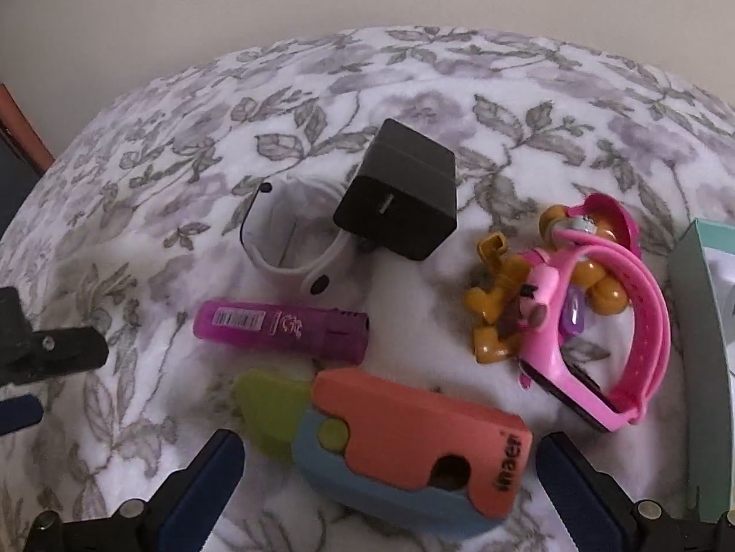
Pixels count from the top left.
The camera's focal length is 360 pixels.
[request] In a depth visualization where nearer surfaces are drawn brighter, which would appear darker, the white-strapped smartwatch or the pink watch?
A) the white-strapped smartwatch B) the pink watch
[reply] A
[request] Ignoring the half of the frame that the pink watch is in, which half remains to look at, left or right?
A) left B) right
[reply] A
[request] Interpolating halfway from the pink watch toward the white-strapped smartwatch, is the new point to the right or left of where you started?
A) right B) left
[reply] B
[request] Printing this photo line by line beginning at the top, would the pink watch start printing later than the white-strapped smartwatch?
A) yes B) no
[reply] A
